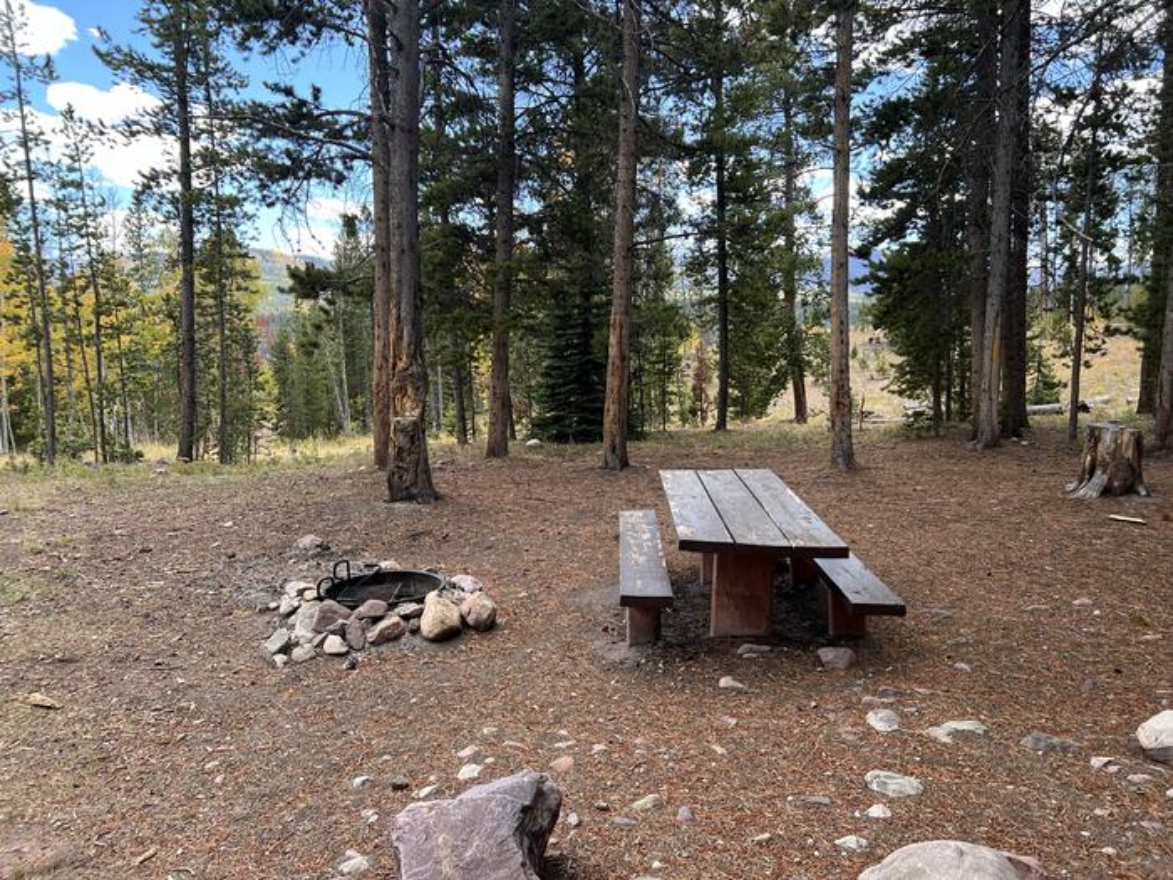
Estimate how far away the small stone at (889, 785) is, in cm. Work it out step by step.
Edge pixels: (863, 778), (922, 792)
Actual span: about 22.5 cm
Span in pixels = sqrt((922 - 863)^2 + (792 - 778)^2) = 61 px
Focal length: about 680 px
Distance = focal length * actual span / span in pixels = 680 * 22.5 / 61 = 250.8 cm
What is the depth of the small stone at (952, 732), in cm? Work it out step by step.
Edge pixels: (929, 737), (982, 723)
Actual span: about 23.5 cm
Span in pixels = sqrt((982 - 929)^2 + (737 - 723)^2) = 55 px
Distance = focal length * actual span / span in pixels = 680 * 23.5 / 55 = 290.5 cm
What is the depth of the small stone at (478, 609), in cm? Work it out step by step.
Edge pixels: (478, 591), (478, 632)
Actual span: about 28.4 cm
Span in pixels = 632 - 591 = 41 px
Distance = focal length * actual span / span in pixels = 680 * 28.4 / 41 = 471.0 cm
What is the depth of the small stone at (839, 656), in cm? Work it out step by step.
Edge pixels: (818, 657), (856, 657)
Actual span: about 21.2 cm
Span in pixels = 856 - 818 = 38 px
Distance = focal length * actual span / span in pixels = 680 * 21.2 / 38 = 379.4 cm
